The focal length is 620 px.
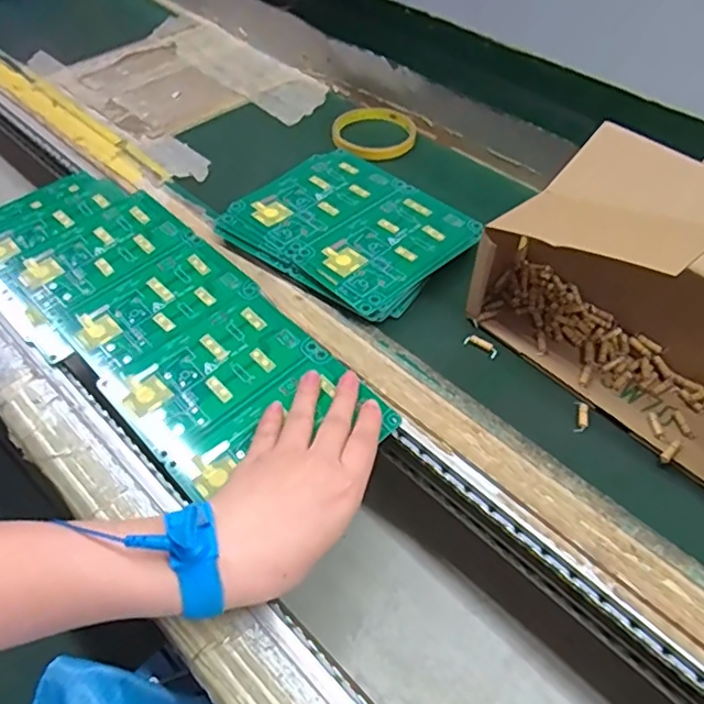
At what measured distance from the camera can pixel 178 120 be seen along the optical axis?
2.162 ft

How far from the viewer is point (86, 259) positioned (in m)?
0.508

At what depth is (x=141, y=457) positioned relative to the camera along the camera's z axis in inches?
16.21

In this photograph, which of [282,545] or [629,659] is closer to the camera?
[282,545]

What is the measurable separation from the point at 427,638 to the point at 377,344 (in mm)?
210

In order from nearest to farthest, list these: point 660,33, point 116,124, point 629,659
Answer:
point 629,659, point 116,124, point 660,33

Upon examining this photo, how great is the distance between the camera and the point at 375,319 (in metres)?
0.454

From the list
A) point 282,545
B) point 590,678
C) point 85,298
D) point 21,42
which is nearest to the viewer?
point 282,545

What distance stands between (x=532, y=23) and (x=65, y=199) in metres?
1.999

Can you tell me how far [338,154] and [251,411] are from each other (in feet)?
0.905

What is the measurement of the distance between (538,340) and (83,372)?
0.330 m

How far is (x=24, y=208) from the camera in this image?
0.552m

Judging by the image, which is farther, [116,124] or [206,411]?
[116,124]

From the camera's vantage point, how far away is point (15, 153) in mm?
958

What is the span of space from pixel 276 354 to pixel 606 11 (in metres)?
2.123

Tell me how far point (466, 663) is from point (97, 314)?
0.368 m

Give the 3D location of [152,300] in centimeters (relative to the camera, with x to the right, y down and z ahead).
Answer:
(-15.5, -4.0, 48.1)

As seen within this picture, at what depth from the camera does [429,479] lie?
424 millimetres

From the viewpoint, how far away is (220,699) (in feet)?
1.029

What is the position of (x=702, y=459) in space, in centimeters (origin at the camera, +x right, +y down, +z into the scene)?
(21.9, 6.7, 38.8)

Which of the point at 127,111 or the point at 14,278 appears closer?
the point at 14,278

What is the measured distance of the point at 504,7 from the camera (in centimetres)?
203.4

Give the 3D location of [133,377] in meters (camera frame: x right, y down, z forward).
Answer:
(-0.154, 0.018, 0.438)
